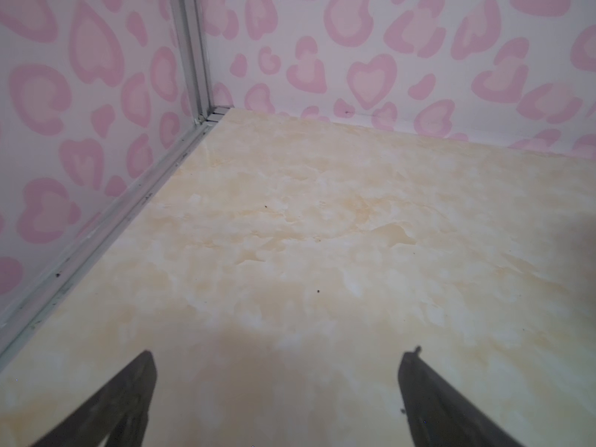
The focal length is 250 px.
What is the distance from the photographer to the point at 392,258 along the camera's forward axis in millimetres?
248

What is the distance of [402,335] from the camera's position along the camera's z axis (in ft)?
0.65

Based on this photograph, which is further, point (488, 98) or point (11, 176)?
point (488, 98)

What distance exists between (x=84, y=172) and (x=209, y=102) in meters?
0.26

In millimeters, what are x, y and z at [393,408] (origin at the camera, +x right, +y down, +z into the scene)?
(60, 111, 166)

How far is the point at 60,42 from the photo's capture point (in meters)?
0.23

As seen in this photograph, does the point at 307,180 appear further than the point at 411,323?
Yes

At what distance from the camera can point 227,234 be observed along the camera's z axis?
0.25 meters

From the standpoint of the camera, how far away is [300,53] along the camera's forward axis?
0.41 metres

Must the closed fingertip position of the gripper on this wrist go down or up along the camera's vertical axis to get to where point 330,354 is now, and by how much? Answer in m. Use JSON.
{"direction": "down", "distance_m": 0.038}

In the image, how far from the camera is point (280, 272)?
0.739 feet

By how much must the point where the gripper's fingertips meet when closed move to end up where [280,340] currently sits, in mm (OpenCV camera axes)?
(-4, 31, 92)

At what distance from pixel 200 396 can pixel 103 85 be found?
332 millimetres

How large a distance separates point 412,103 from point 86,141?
468 mm

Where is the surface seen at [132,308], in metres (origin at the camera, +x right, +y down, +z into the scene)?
(-0.133, 0.063, 0.189)

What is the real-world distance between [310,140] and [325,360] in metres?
0.29

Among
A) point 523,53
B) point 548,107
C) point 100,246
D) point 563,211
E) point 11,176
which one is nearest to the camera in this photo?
point 11,176

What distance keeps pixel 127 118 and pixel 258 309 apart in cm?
30.7

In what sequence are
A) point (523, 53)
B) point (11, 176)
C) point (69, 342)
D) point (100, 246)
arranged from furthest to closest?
point (523, 53)
point (100, 246)
point (11, 176)
point (69, 342)

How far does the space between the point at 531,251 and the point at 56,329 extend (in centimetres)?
42.5

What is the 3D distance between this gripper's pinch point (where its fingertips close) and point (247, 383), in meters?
0.09

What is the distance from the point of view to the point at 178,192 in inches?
11.14

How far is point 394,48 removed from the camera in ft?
1.26

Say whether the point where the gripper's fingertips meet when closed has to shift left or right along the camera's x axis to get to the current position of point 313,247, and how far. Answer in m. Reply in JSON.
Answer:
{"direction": "right", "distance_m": 0.023}

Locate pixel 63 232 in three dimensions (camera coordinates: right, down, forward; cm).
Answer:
(-26.6, 1.0, 26.1)

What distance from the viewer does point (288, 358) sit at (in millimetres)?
179
